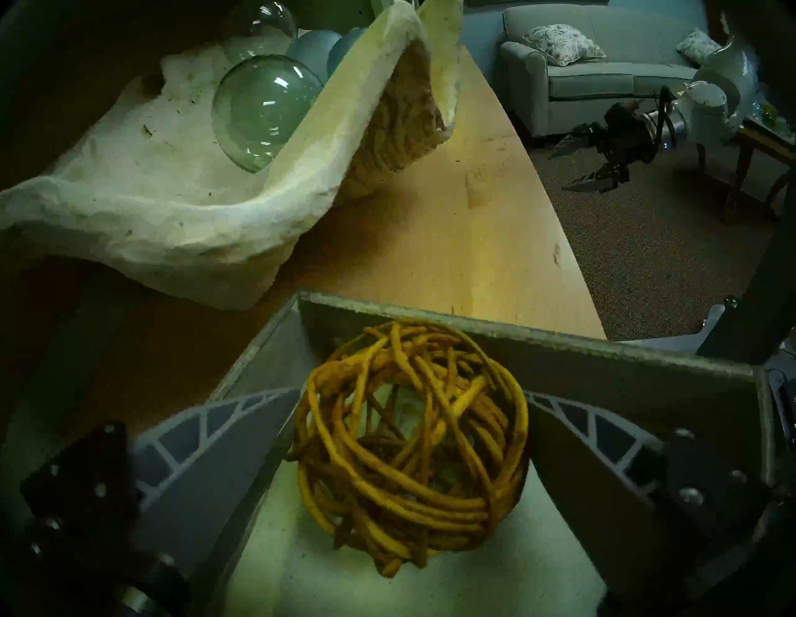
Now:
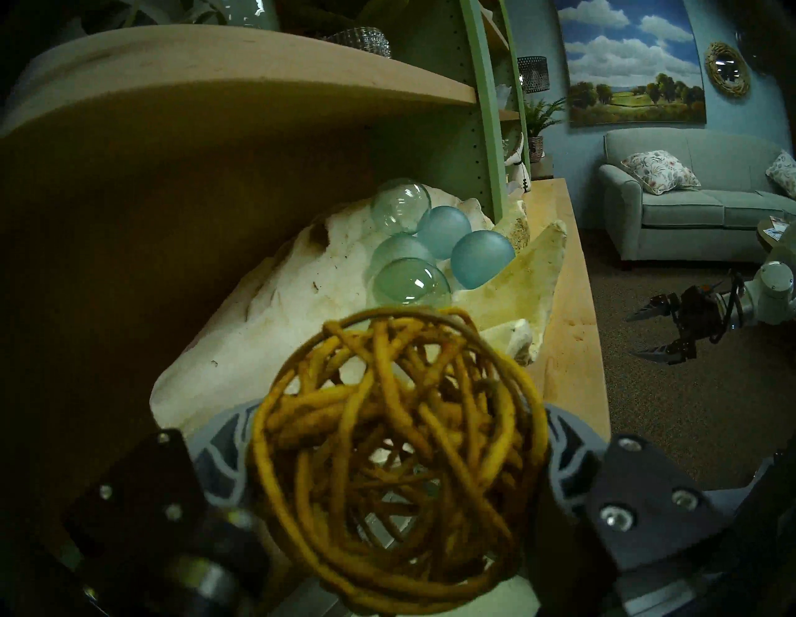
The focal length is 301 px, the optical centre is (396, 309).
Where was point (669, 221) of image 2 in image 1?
[577, 91]
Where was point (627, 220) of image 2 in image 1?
[534, 95]
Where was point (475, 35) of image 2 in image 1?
out of view
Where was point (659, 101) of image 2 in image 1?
out of view
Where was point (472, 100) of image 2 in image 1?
out of view
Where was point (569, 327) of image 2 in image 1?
[487, 142]
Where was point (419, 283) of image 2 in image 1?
[283, 82]
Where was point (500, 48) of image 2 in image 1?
out of view
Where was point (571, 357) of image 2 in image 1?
[495, 166]
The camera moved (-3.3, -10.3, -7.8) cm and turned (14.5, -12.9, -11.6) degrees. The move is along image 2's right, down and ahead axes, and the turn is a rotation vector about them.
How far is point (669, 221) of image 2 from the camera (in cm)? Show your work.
In image 1: (577, 91)
Lens distortion: too large to triangulate
Estimated depth ~ 162.6 cm
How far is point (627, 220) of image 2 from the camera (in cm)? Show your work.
In image 1: (534, 95)
Lens distortion: too large to triangulate
Estimated depth ~ 177.1 cm
